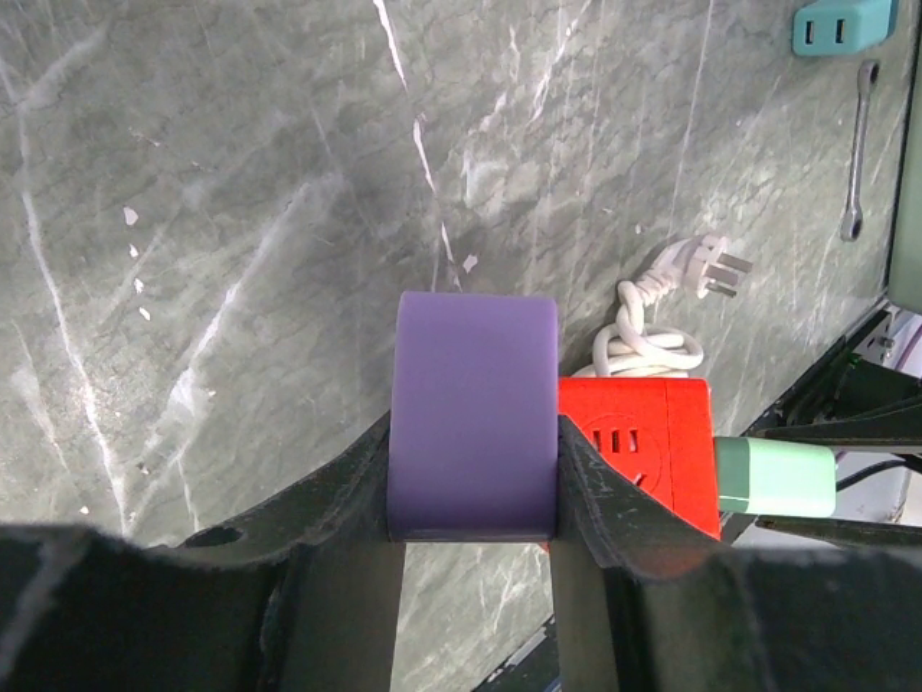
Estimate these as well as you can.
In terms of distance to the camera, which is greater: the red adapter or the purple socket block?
The red adapter
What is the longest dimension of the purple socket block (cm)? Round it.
Around 5 cm
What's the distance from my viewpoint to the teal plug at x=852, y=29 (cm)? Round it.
Around 34 cm
